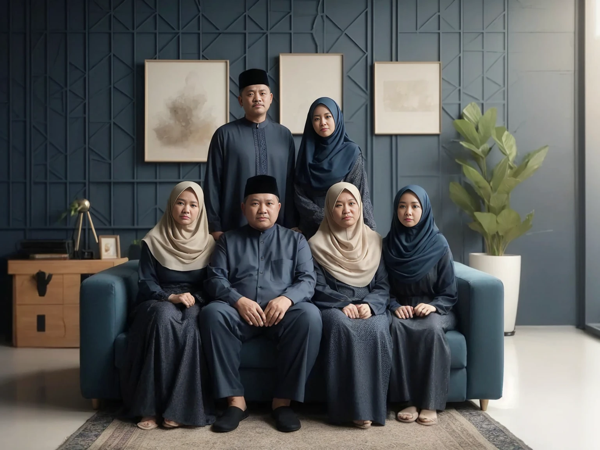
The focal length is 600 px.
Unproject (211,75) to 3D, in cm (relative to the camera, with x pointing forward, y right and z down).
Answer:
(452, -67, -112)

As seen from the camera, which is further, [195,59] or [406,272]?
[195,59]

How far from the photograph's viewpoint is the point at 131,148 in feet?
14.9

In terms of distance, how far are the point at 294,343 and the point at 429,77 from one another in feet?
8.99

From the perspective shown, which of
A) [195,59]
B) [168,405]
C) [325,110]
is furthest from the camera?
[195,59]

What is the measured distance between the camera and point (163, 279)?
115 inches

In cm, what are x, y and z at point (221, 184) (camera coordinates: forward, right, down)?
(331, -43, -22)

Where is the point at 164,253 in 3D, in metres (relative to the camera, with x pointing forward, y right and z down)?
(2.90, -0.65, 0.14)

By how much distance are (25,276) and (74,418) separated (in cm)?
175

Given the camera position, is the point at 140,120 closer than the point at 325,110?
No

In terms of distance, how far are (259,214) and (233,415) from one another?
921 millimetres

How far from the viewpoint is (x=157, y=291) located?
9.25ft

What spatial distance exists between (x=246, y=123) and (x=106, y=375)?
59.1 inches

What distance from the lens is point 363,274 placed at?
114 inches

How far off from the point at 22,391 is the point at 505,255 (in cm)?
324

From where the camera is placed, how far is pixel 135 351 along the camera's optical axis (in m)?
2.65

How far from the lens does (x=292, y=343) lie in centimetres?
262

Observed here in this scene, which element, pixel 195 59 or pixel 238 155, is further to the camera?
pixel 195 59

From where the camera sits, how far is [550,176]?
15.3 feet

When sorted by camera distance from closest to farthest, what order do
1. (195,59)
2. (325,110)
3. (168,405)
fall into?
1. (168,405)
2. (325,110)
3. (195,59)

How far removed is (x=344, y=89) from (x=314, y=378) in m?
2.56

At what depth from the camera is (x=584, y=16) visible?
14.9ft

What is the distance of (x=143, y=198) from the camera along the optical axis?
457 cm
